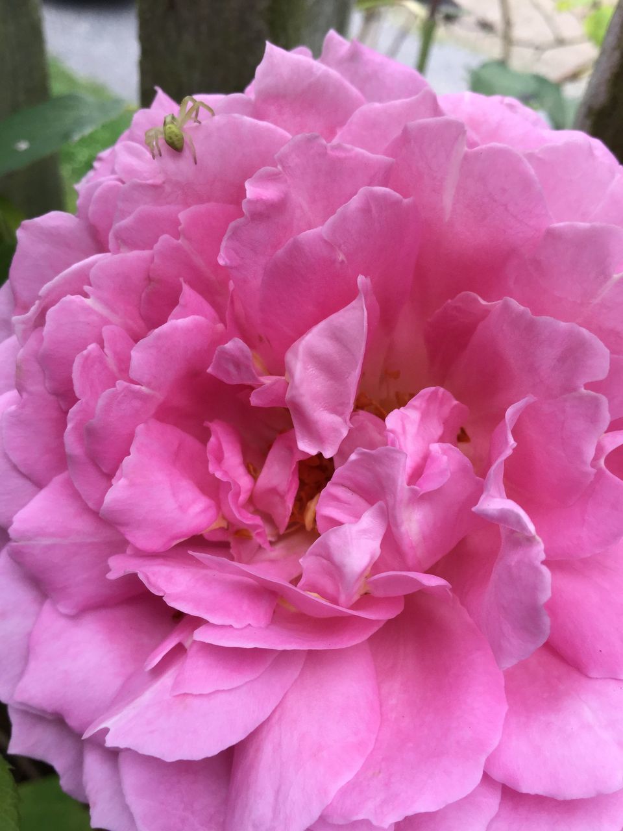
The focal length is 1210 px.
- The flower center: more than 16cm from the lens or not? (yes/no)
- Yes.
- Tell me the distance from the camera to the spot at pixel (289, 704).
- 20.6cm.
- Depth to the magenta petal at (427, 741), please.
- 19.7cm.
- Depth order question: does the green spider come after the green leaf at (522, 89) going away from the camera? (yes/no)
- No.
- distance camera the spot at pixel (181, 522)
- 21.2cm.
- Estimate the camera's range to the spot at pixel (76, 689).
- 20.4cm.
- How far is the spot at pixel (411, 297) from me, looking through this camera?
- 22.3cm.
